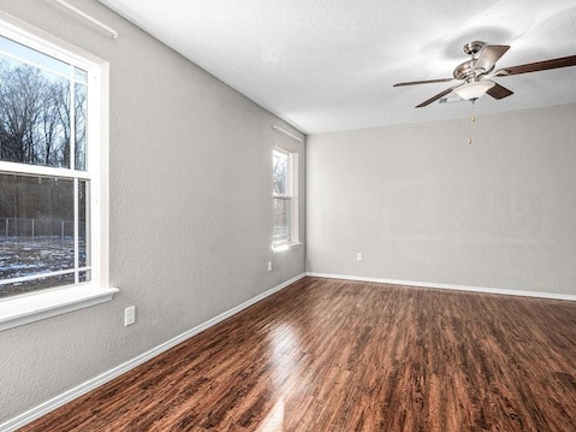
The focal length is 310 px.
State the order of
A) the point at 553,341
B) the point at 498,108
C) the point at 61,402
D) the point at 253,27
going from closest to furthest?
the point at 61,402 < the point at 253,27 < the point at 553,341 < the point at 498,108

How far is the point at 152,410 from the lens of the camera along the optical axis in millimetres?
1812

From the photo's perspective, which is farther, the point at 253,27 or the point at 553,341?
the point at 553,341

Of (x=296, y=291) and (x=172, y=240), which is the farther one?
(x=296, y=291)

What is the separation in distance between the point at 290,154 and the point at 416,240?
2.48 meters

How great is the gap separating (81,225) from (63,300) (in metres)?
0.50

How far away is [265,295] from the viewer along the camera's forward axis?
416cm

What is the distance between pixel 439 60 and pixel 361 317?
2692 millimetres

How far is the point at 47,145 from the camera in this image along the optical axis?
187cm

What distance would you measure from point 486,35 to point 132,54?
8.91ft

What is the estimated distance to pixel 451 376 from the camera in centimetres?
225

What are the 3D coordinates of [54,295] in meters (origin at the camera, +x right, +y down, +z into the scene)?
(-1.46, 0.49, 1.90)

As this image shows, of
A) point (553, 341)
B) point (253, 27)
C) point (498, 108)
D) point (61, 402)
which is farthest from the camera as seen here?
point (498, 108)

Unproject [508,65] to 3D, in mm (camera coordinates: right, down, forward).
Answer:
(2082, -1427, 2959)

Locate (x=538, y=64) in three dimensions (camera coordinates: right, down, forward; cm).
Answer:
(182, -110, 228)

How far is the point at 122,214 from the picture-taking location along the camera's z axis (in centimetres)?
217

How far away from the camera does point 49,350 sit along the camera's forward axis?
1.76 metres

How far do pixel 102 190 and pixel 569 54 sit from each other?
398 cm

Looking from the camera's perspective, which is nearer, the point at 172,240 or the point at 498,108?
the point at 172,240

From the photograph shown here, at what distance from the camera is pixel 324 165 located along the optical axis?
547cm

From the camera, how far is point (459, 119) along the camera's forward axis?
181 inches

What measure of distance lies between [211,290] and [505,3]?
3.28 metres

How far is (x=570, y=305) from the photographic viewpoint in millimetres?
3933
